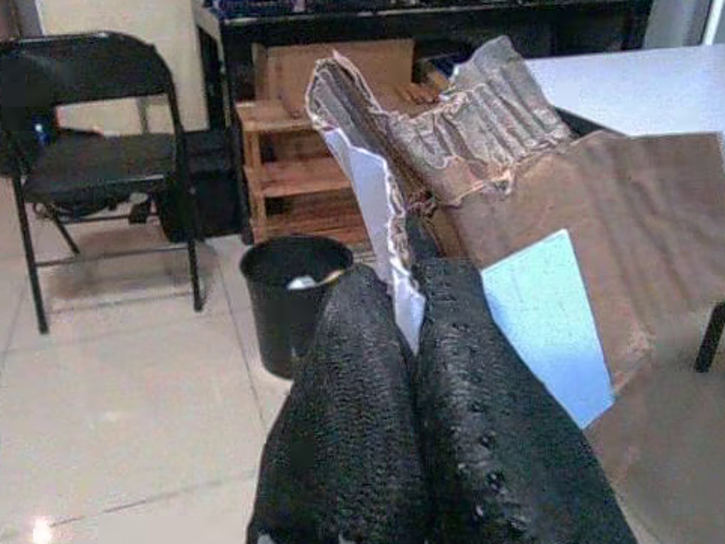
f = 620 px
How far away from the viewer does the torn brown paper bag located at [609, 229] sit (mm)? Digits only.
143

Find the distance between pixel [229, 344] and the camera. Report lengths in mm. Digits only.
1417

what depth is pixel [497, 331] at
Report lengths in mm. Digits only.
77

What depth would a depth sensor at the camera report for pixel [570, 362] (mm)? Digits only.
125

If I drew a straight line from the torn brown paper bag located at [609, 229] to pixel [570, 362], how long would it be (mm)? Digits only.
37

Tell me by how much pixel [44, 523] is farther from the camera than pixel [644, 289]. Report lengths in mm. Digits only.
863

